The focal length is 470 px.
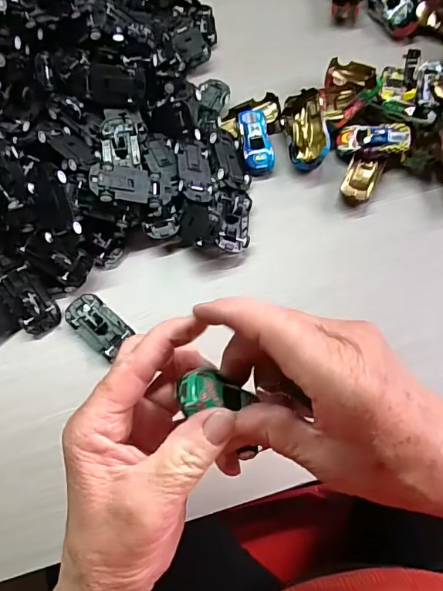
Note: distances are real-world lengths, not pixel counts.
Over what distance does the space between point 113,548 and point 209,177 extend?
0.296m

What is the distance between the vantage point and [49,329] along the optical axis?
0.372 metres

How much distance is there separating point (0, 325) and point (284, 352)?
267 mm

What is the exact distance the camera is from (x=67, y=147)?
0.387 metres

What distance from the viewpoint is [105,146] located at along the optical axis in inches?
15.67

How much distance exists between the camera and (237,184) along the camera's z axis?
0.409 metres

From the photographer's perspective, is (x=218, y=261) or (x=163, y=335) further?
(x=218, y=261)

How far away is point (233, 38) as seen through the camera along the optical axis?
1.707 feet

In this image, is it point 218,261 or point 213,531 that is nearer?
point 218,261

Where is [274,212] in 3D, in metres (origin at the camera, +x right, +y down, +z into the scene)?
(0.046, -0.072, 0.407)

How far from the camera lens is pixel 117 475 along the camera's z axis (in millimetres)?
210

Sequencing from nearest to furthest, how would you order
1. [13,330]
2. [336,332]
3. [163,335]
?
1. [336,332]
2. [163,335]
3. [13,330]

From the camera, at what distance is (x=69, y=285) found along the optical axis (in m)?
0.376

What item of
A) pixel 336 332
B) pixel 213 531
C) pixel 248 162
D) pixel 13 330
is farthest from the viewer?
pixel 213 531

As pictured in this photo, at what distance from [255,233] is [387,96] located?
6.88 inches

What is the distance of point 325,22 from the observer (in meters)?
0.512

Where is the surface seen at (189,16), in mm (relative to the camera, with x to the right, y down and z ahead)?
(-34, -297, 498)

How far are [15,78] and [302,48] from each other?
11.62 inches

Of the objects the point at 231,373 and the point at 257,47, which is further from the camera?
the point at 257,47

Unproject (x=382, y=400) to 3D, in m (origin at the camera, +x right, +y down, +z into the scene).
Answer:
(0.062, 0.040, 0.181)

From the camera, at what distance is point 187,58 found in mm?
470

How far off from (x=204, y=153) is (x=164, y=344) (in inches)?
9.53

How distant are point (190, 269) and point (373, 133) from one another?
0.202 metres
